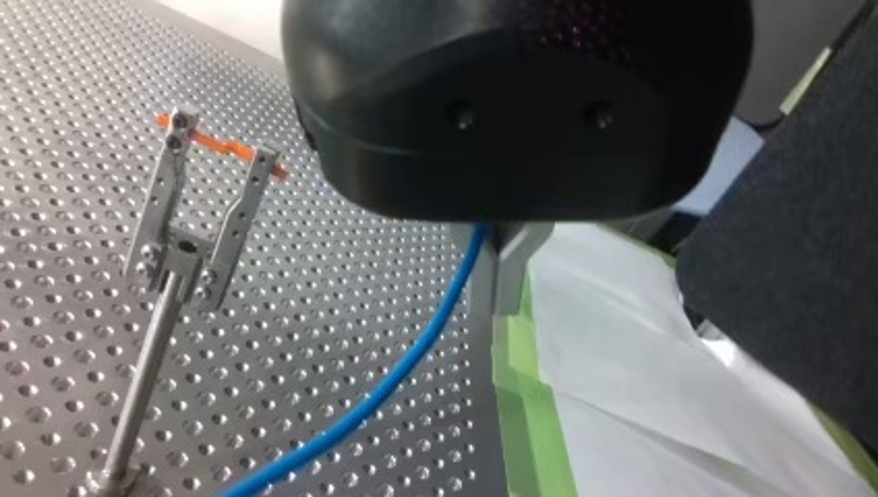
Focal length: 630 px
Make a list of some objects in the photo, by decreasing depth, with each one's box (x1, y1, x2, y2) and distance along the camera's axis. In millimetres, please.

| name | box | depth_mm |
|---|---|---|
| green tape | [493, 277, 578, 497] | 402 |
| metal fork-shaped stand | [87, 106, 280, 497] | 205 |

